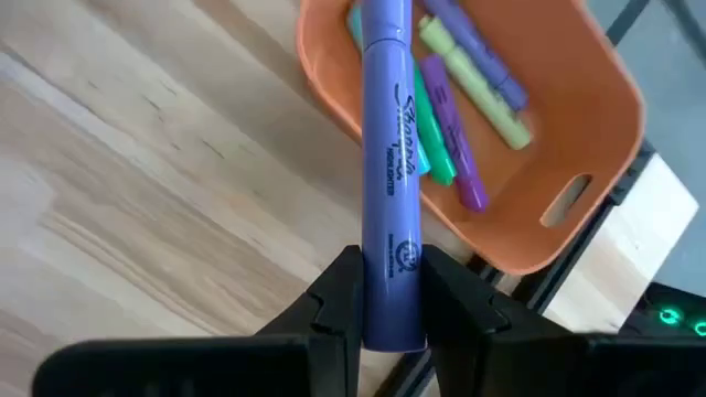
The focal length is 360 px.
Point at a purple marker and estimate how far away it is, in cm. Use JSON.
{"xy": [385, 165], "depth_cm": 9.9}
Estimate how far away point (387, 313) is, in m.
0.089
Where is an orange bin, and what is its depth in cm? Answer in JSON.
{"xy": [573, 105], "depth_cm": 25.8}
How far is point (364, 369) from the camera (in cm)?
28.0
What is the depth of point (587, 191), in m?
0.240
